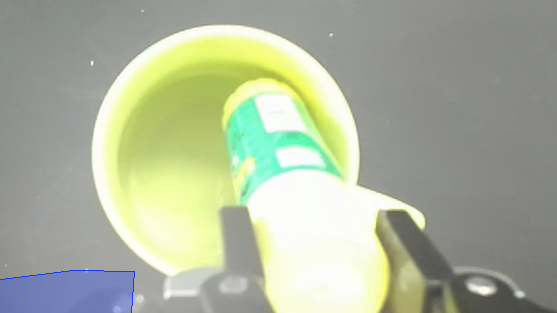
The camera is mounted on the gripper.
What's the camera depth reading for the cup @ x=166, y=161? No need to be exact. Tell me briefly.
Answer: It's about 314 millimetres away.
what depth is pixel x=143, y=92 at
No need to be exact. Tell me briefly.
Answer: 242 millimetres, roughly.
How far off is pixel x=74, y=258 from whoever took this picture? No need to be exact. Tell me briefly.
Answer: Pixel x=74, y=258 sits about 312 millimetres away.
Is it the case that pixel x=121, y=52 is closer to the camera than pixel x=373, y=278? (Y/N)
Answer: N
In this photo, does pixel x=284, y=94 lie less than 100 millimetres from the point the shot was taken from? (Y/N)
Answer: N
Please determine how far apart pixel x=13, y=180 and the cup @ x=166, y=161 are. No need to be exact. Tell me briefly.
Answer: roughly 70 millimetres
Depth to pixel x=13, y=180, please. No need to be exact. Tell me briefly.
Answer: Somewhere near 311 millimetres.
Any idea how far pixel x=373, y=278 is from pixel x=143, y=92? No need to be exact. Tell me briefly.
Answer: Approximately 116 millimetres.
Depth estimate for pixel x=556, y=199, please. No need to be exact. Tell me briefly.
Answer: I'd estimate 347 millimetres.
